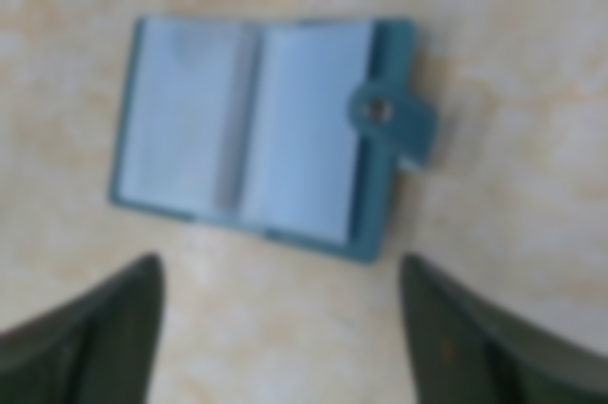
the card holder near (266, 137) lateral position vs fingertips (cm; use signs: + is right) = -1.0
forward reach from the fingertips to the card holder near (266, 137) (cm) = 10.1
